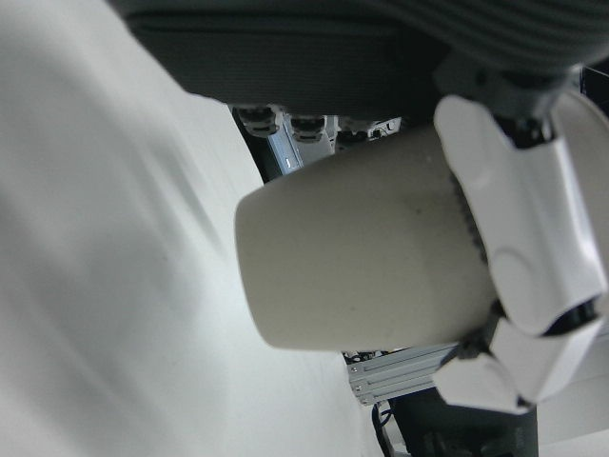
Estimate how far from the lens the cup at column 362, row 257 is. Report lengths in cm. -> 10.9
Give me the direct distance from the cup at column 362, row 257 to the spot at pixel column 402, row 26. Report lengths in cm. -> 5.5
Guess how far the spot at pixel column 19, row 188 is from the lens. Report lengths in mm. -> 139
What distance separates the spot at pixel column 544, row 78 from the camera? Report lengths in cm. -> 6.6
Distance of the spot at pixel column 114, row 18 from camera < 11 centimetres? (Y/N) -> N.
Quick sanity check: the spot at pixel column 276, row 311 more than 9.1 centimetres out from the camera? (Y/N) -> Y.
